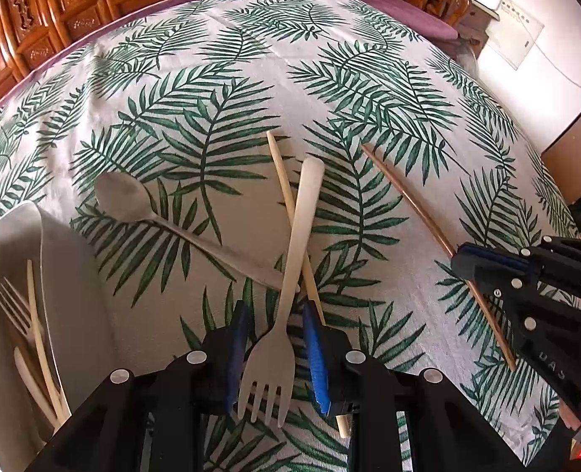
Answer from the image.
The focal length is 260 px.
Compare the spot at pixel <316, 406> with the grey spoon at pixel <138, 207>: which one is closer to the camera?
spot at pixel <316, 406>
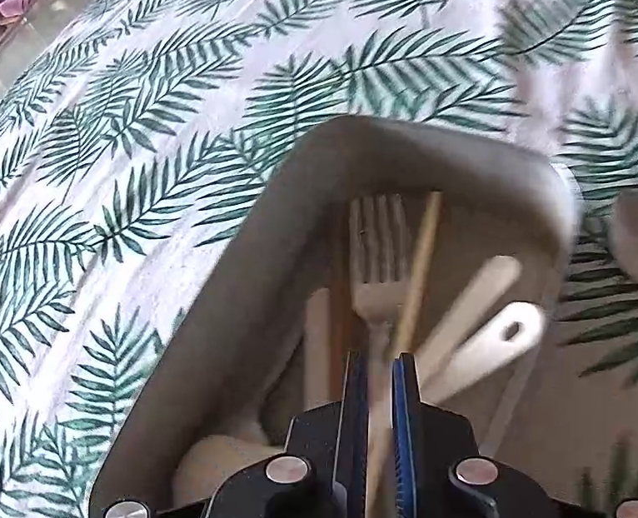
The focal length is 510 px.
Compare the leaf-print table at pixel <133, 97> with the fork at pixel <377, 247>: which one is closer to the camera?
fork
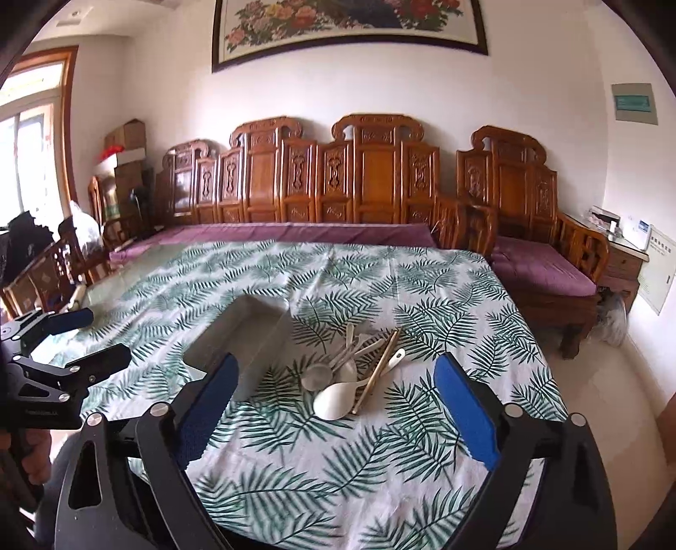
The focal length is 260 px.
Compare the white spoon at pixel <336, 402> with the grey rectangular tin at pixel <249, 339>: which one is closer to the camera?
white spoon
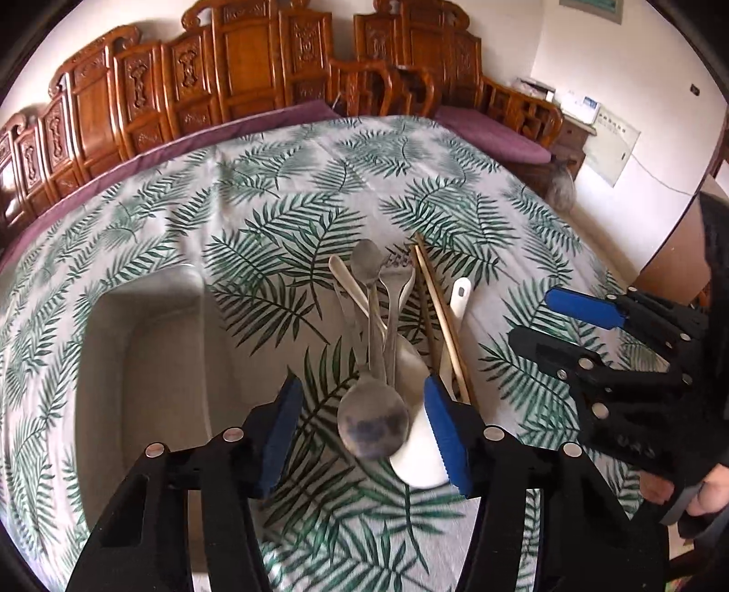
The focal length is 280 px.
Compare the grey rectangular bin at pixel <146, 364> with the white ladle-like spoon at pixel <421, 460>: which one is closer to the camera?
white ladle-like spoon
